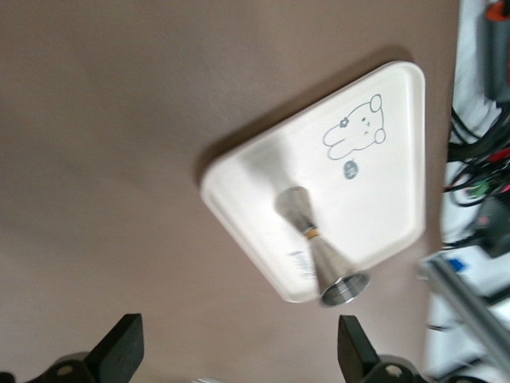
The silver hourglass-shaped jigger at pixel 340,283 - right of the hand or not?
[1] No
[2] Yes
2
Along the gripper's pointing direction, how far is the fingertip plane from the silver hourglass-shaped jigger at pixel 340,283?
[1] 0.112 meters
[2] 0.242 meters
1
